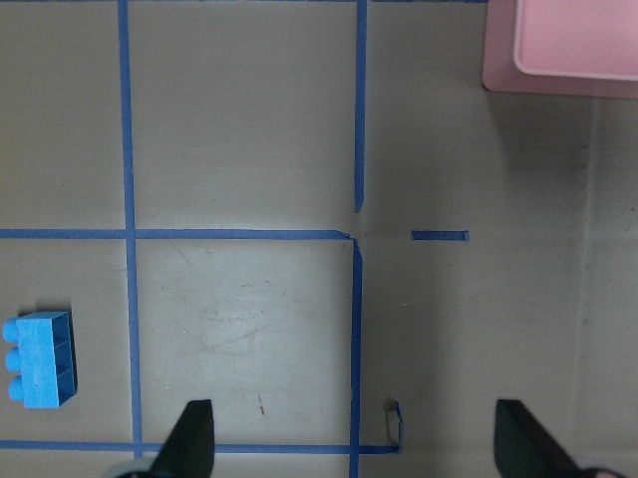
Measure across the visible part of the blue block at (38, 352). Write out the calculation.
Actual span ≈ 9.8 cm
Opposite edges: (35, 313), (44, 407)
Span in the image = √((44 − 35)² + (407 − 313)²) = 94 px
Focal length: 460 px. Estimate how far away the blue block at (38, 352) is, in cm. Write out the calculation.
Distance from the camera = focal length × actual span / span in the image = 460 × 9.8 / 94 = 48.0 cm
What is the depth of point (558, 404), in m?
0.50
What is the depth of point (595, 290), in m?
0.49
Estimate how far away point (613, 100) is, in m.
0.47
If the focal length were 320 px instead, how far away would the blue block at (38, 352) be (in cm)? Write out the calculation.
Distance from the camera = focal length × actual span / span in the image = 320 × 9.8 / 94 = 33.4 cm
